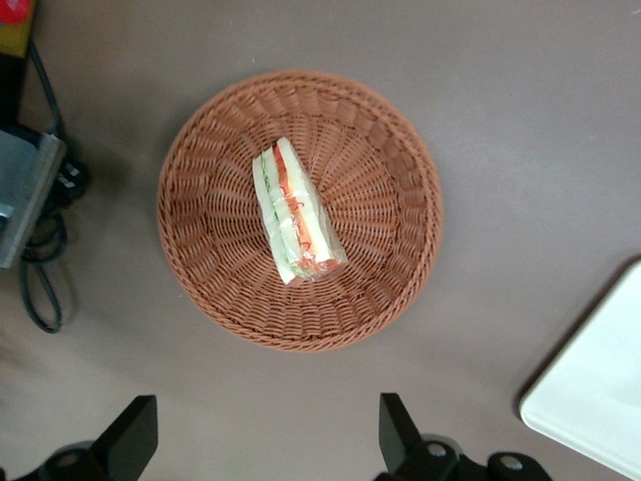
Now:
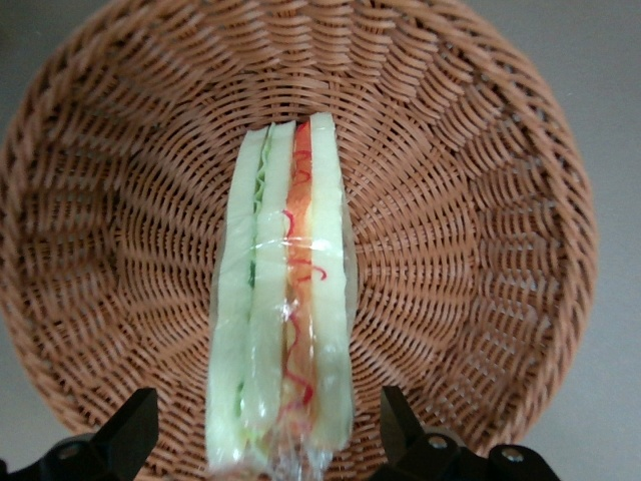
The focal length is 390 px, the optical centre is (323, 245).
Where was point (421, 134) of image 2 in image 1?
[333, 126]
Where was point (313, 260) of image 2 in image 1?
[297, 200]
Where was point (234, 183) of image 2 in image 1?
[256, 184]
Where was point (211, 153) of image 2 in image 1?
[241, 177]
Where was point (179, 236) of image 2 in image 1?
[241, 223]
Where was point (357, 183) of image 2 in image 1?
[314, 162]
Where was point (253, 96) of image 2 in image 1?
[249, 142]
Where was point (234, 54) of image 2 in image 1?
[233, 128]
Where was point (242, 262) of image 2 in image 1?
[270, 212]
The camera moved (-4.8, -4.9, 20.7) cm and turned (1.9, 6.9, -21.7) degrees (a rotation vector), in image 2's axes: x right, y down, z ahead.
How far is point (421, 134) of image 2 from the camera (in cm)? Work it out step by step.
In image 1: (333, 126)
Lens distortion: small
With the camera's turn undone = (333, 126) rotated by (-1.9, -6.9, 21.7) degrees = (328, 143)
Shift in x = 328 - 421 = -93 px
Pixels from centre = 328 - 323 = 5 px
Depth = (focal length * move right - pixels from centre * move ahead) / shift = (390 * (-4.8) - 5 * 20.7) / (-93) = (-1872 - 103.5) / (-93) = -1975.5 / (-93) = 21.2 cm
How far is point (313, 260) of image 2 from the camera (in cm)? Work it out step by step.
In image 1: (297, 200)
Lens distortion: small
With the camera's turn undone = (297, 200) rotated by (-1.9, -6.9, 21.7) degrees = (267, 197)
Shift in y = 197 - 260 = -63 px
Pixels from centre = 197 - 245 = -48 px
Depth = (focal length * move down - pixels from centre * move ahead) / shift = (390 * (-4.9) - (-48) * 20.7) / (-63) = (-1911 - (-993.6)) / (-63) = -917.4 / (-63) = 14.6 cm
